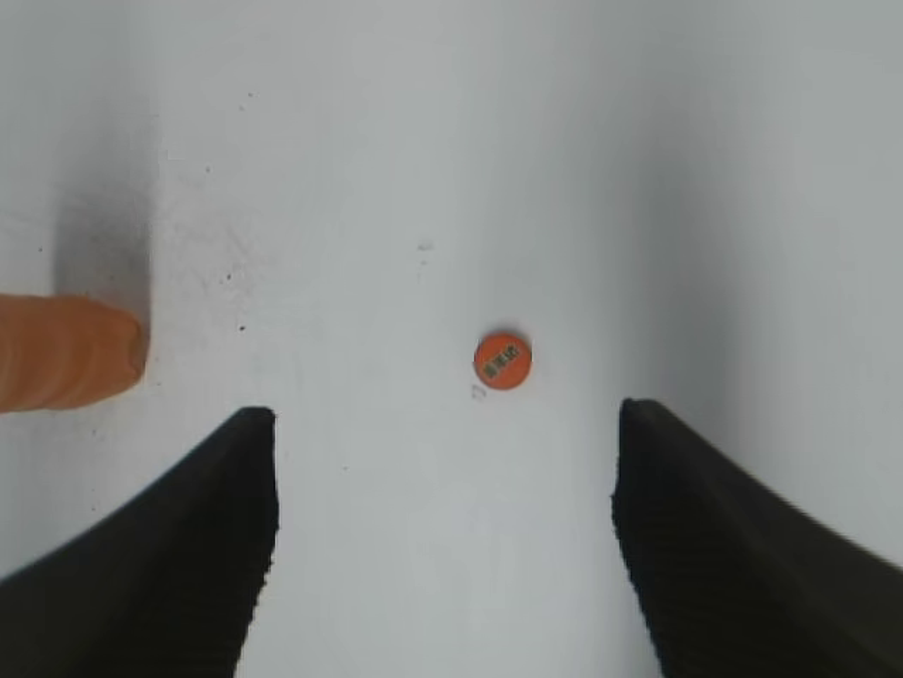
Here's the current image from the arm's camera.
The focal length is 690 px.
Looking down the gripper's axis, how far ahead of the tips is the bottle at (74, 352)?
19.5 cm
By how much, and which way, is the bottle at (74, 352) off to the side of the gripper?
Left: 17.2 cm
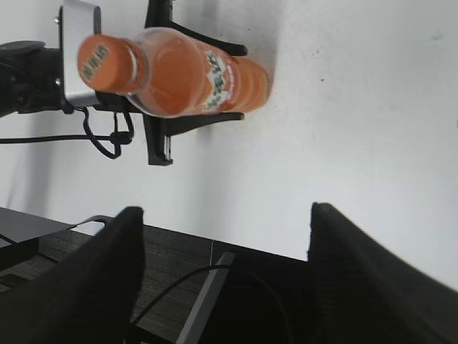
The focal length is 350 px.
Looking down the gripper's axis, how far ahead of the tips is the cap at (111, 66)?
9.4 cm
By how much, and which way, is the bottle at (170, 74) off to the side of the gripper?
Left: 3.3 cm
